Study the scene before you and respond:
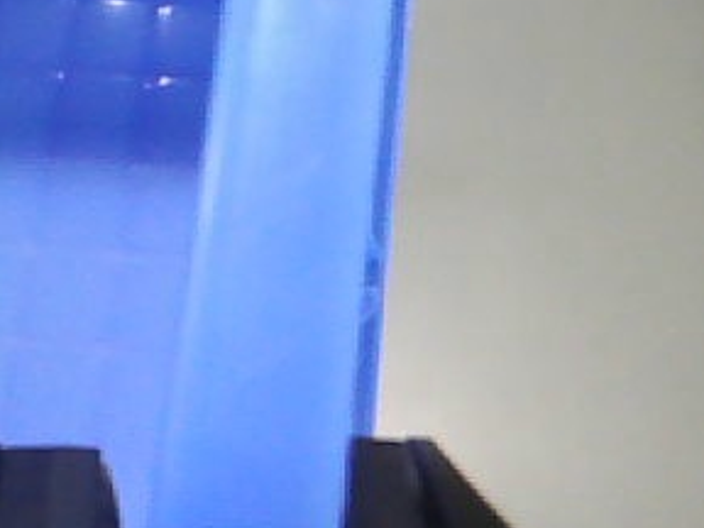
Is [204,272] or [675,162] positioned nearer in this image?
[204,272]

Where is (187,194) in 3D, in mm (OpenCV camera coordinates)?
(-40, -17, 292)

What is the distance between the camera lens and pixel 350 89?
0.118m

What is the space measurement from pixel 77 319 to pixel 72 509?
18.5 centimetres

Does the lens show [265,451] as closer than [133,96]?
Yes

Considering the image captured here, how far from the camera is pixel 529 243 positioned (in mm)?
1084

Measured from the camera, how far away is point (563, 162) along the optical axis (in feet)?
3.581

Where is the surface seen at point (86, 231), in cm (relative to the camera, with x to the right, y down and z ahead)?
(-6.4, -0.8, 28.7)

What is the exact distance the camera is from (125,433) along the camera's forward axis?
0.269 m

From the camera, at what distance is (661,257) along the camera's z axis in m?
1.096

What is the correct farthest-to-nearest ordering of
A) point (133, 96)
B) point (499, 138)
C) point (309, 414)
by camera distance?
point (499, 138) > point (133, 96) > point (309, 414)

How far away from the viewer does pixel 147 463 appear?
0.268m

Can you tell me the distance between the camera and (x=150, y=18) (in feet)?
1.014

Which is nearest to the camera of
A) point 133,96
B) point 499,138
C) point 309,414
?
point 309,414

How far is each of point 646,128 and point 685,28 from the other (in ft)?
0.318

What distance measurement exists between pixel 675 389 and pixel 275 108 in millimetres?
1027

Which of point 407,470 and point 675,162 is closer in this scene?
point 407,470

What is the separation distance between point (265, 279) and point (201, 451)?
0.060 ft

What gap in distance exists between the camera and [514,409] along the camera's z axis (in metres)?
1.076

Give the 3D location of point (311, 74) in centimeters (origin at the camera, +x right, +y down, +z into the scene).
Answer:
(-0.4, -1.8, 11.3)

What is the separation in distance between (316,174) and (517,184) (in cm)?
98.7

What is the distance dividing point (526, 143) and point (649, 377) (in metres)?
0.225

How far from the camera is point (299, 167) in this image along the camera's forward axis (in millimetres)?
110
